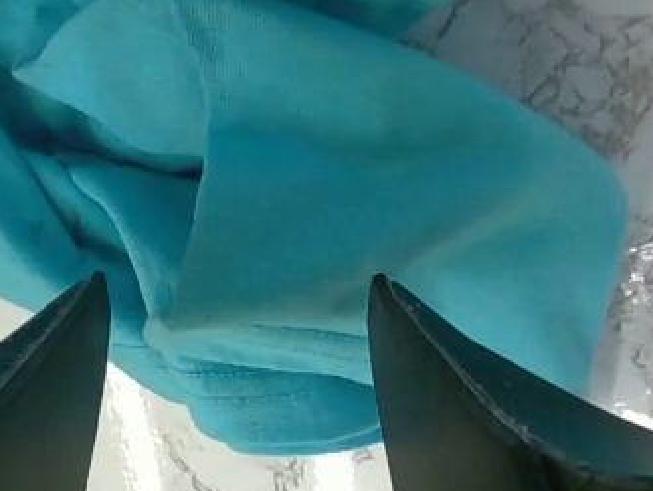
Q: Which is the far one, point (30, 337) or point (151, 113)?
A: Point (151, 113)
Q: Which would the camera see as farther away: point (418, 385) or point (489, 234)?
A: Point (489, 234)
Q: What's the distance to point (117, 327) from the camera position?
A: 18.2 cm
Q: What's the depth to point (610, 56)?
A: 16.1 cm
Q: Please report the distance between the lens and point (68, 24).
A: 14.6 cm
